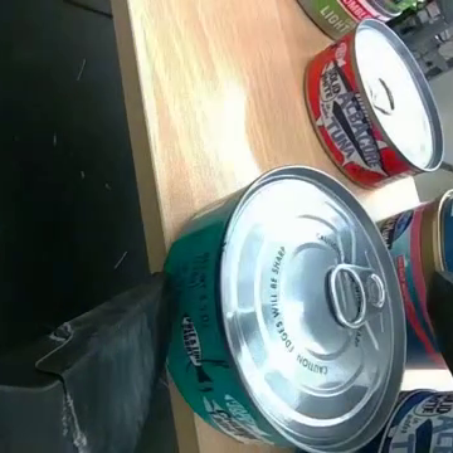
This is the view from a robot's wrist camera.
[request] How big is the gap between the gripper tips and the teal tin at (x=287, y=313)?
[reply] 1.0 centimetres from the fingertips.
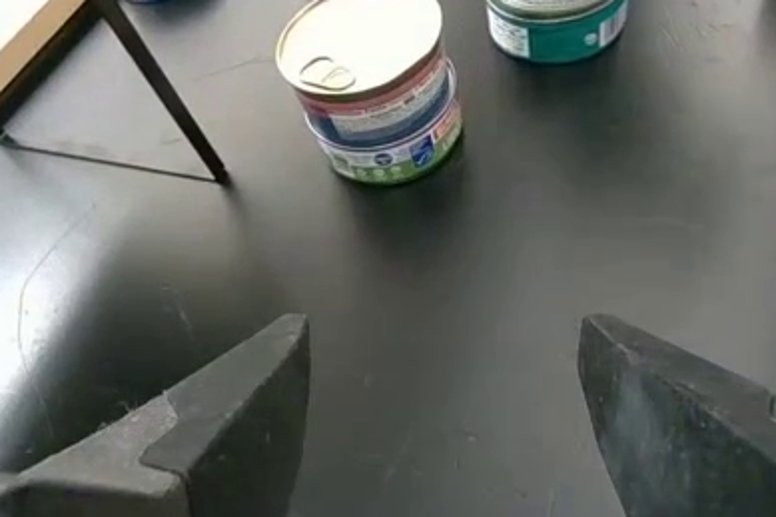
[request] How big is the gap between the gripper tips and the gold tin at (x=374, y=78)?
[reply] 21.7 centimetres from the fingertips.
